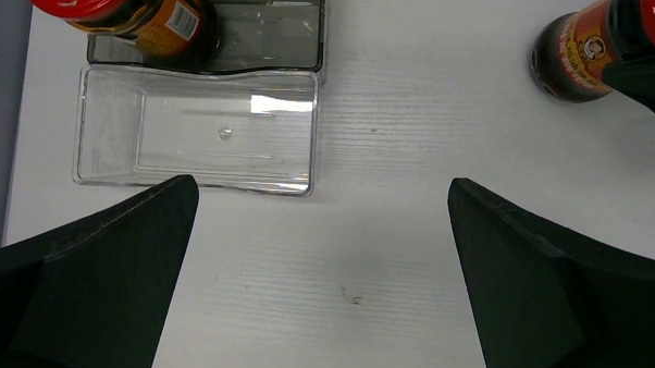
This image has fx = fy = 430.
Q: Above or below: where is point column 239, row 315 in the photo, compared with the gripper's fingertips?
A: Point column 239, row 315 appears below the gripper's fingertips in the photo.
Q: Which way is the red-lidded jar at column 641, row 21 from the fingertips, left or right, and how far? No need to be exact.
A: For the red-lidded jar at column 641, row 21: 15 centimetres to the right.
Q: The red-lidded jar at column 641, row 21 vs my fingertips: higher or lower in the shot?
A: The red-lidded jar at column 641, row 21 is higher in the shot.
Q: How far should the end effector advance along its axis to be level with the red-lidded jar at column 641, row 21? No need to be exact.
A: Around 9 centimetres forward.
